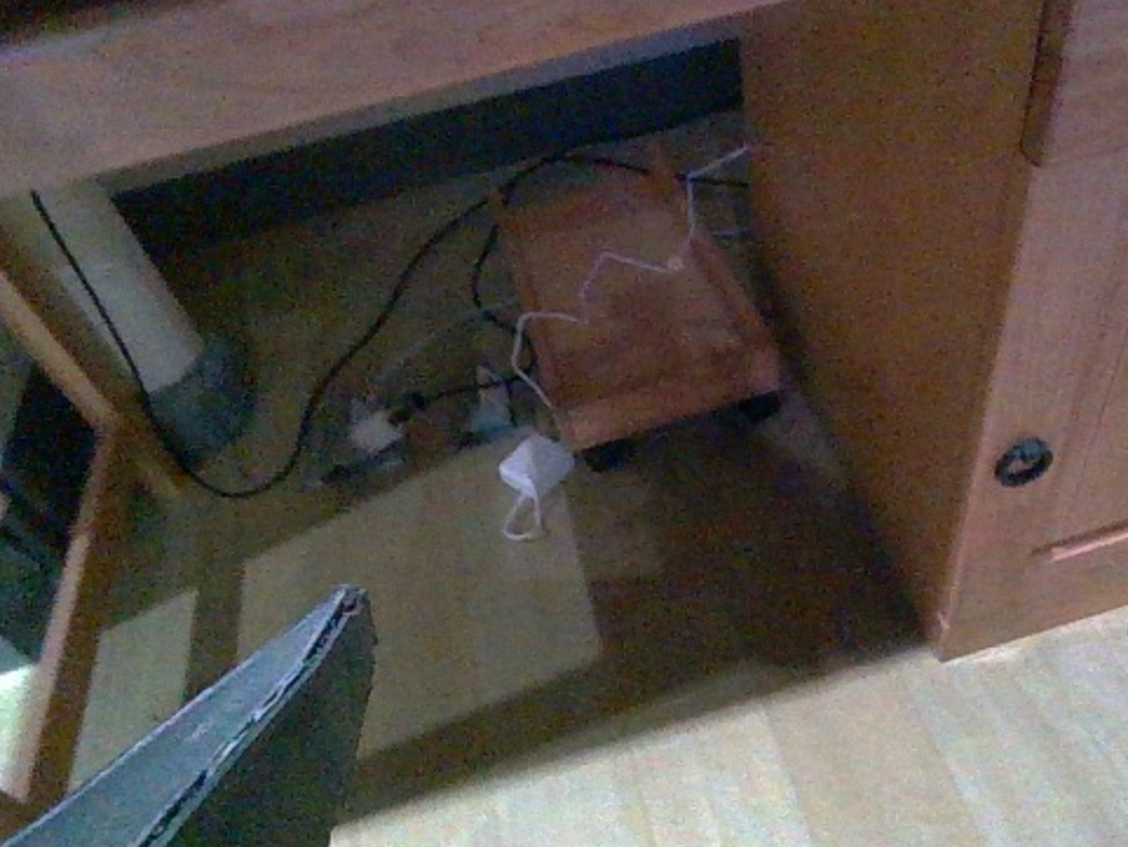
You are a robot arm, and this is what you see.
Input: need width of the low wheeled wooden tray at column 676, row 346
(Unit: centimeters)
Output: 23.1 cm wide.
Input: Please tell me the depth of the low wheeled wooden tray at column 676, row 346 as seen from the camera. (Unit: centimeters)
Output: Around 97.0 cm.
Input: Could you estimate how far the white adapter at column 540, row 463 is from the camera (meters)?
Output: Maybe 1.007 m.
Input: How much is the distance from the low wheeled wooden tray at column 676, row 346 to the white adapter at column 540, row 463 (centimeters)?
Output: About 19.5 cm apart.
